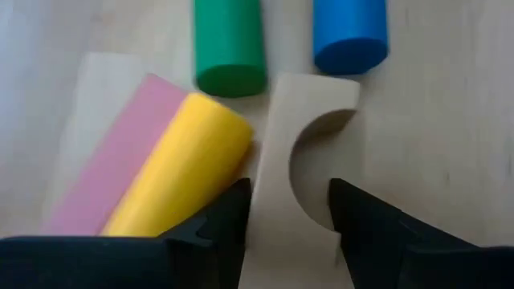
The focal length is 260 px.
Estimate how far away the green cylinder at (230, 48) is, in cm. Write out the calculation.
True span ≈ 2.6 cm
Opposite edges: (195, 49), (264, 48)
Apparent span = √((264 - 195)² + (49 - 48)²) = 69 px
Depth = focal length · true span / apparent span = 260 · 2.6 / 69 = 9.8 cm
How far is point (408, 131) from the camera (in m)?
0.11
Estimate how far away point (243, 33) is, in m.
0.10
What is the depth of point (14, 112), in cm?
12.9
